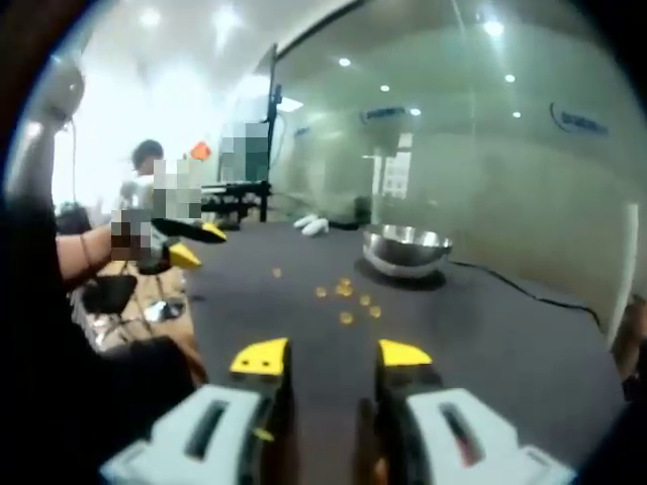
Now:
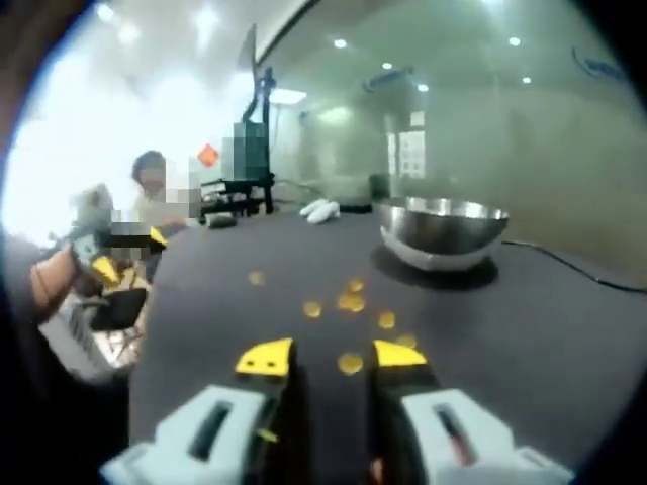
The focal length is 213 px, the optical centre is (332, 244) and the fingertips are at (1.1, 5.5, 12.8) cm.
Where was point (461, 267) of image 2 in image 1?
[414, 275]
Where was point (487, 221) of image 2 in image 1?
[436, 248]
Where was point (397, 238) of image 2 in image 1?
[373, 254]
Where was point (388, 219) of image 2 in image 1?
[368, 241]
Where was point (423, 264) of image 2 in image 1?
[389, 271]
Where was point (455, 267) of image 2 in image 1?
[409, 275]
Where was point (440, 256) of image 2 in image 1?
[400, 267]
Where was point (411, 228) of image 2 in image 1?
[384, 249]
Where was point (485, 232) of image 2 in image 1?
[432, 254]
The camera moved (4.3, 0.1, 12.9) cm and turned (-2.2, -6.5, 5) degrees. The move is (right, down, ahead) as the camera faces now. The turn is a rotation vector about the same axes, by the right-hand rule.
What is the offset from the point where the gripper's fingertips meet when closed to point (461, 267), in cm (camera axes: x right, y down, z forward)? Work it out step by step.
Match in image 1: (414, 275)
Lens distortion: too large to triangulate
Depth by eye ≈ 21.9 cm
Right of the camera ≈ 15.4 cm
Down from the camera ≈ 2.7 cm
Offset = (right, down, depth) − fingertips = (15.4, 2.7, 21.9) − (1.1, 5.5, 12.8) = (14.3, -2.8, 9.1) cm
If I closed now, would that point be between the fingertips? no
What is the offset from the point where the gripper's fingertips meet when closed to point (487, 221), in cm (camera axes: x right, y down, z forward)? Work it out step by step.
Match in image 1: (436, 248)
Lens distortion: too large to triangulate
Depth by eye ≈ 17.5 cm
Right of the camera ≈ 16.0 cm
Down from the camera ≈ -2.4 cm
Offset = (right, down, depth) − fingertips = (16.0, -2.4, 17.5) − (1.1, 5.5, 12.8) = (14.9, -7.9, 4.7) cm
If I closed now, would that point be between the fingertips? no
